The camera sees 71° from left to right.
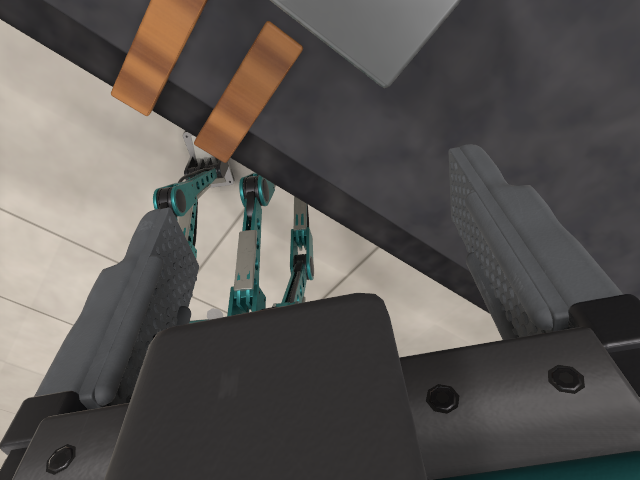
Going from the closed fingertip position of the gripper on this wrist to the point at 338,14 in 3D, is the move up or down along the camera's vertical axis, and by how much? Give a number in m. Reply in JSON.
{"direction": "up", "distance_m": 0.114}

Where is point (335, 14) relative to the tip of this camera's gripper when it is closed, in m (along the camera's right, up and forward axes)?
(0.011, 0.114, 0.087)

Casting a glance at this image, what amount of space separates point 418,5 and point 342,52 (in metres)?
0.05

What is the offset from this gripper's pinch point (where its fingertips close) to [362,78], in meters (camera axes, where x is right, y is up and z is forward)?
(0.043, 0.145, 0.270)

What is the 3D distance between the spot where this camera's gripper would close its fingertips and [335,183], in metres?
0.35

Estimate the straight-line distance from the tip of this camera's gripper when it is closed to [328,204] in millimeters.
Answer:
375

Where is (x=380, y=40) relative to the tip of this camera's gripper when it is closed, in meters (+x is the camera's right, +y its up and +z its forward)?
(0.036, 0.103, 0.095)

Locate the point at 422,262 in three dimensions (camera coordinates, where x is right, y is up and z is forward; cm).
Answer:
(13.5, -3.0, 58.7)

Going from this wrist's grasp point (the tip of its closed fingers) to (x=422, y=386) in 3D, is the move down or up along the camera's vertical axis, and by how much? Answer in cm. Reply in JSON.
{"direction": "down", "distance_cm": 3.2}

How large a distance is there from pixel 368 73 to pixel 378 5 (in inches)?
1.45

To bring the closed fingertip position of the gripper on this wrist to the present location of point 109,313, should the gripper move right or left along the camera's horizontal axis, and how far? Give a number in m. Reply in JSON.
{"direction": "left", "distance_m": 0.051}

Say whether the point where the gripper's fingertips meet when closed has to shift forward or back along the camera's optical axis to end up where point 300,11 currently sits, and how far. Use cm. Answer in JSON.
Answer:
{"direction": "forward", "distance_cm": 8.6}

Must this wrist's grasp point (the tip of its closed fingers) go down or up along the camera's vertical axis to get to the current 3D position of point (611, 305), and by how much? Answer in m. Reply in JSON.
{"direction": "down", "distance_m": 0.022}

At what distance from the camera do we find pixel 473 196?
0.12m

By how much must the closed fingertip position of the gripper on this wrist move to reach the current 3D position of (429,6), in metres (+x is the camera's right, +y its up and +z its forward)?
(0.061, 0.117, 0.084)

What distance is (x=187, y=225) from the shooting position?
4.179ft

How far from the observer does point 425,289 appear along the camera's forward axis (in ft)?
6.11

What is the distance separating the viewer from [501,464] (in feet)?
0.19

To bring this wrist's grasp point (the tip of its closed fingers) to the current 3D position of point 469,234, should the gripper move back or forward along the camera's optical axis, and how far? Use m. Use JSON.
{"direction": "back", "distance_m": 0.019}

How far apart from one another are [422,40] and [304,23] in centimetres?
6.7
